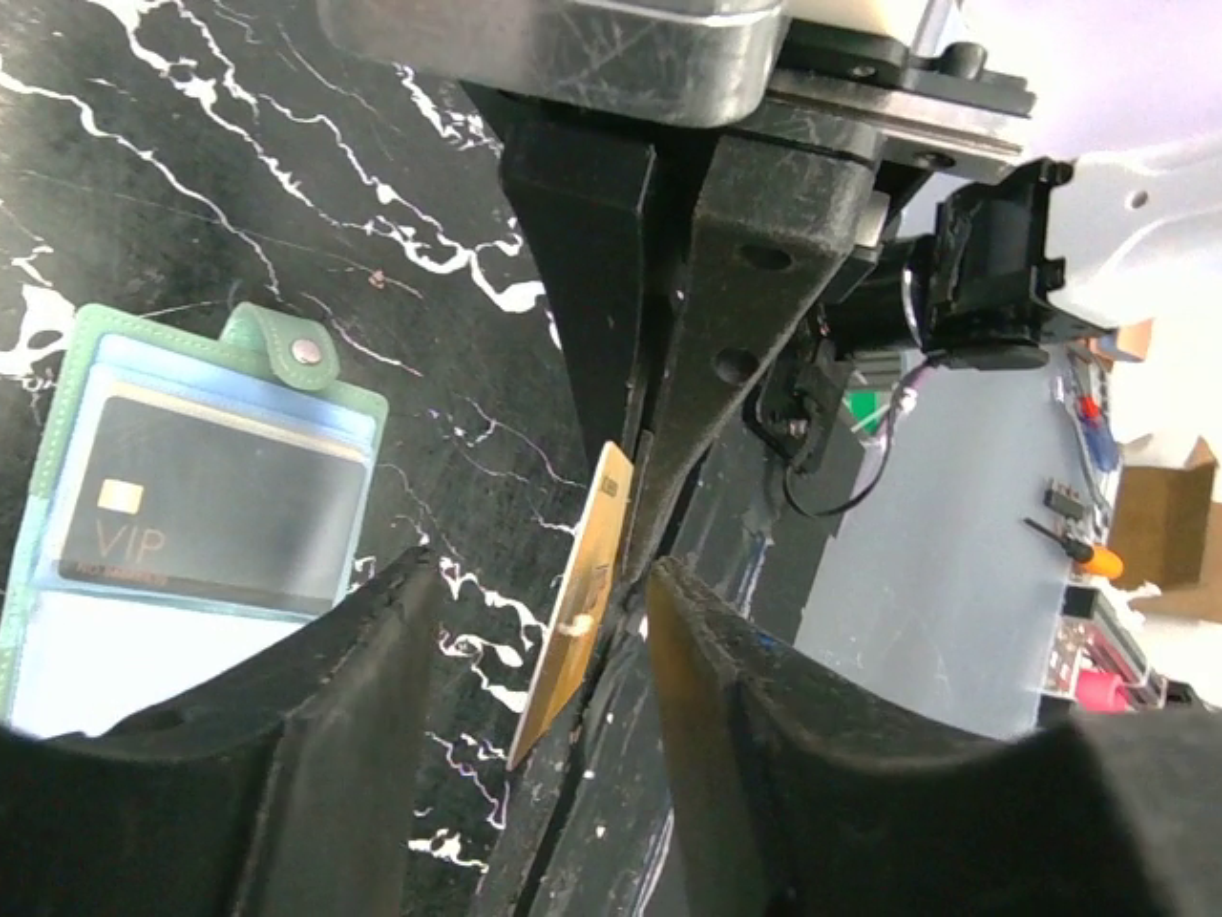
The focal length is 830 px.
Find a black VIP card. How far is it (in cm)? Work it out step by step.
Pixel: (207, 507)
Opposite edges: (83, 480), (350, 536)
Apparent size = √((350 − 83)² + (536 − 480)²) = 273 px
Physical size ≈ 8.4 cm
Distance from the camera = focal length × physical size / apparent size = 830 × 8.4 / 273 = 25.5 cm
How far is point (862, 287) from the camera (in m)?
0.45
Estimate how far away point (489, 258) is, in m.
0.34
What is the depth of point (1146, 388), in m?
0.78
